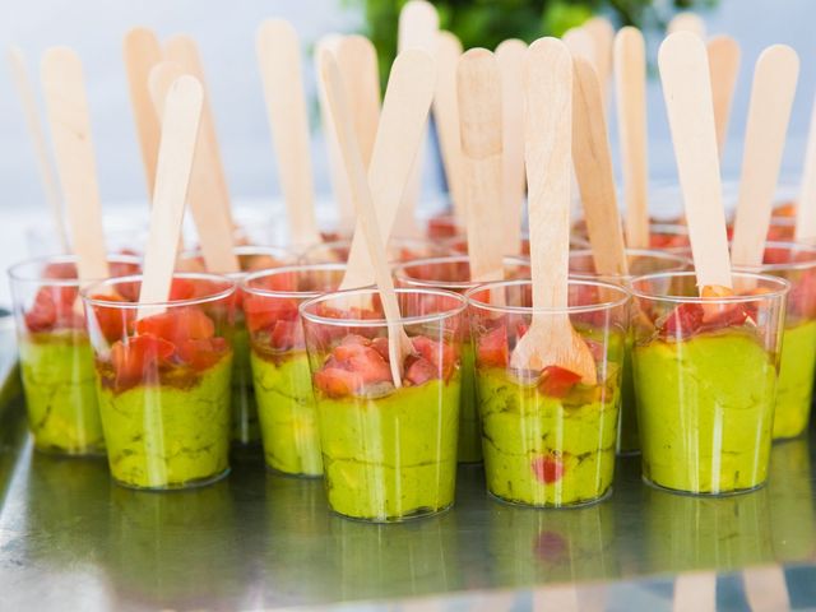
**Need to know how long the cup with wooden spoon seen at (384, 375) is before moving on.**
Approx. 5.3 inches

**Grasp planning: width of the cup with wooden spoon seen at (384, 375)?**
Approx. 1.6 inches

